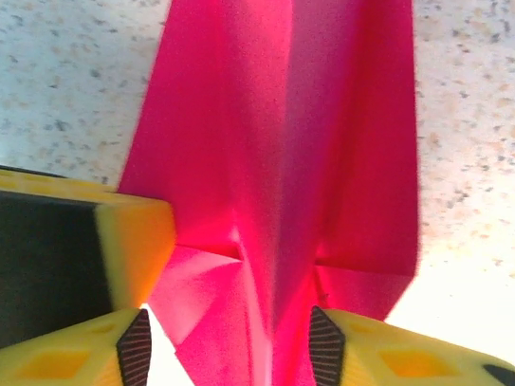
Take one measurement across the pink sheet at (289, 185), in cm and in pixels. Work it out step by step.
Real size ≈ 9.4 cm
Edge pixels: (120, 185), (416, 185)
Size in pixels = 416 - 120 = 296 px
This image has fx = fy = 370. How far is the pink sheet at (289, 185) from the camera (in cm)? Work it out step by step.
Depth = focal length * real size / size in pixels = 370 * 9.4 / 296 = 11.8 cm
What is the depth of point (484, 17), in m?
0.112
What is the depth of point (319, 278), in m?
0.128
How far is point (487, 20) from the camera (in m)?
0.112
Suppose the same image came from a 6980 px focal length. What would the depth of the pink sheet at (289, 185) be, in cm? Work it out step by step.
Depth = focal length * real size / size in pixels = 6980 * 9.4 / 296 = 221.7 cm
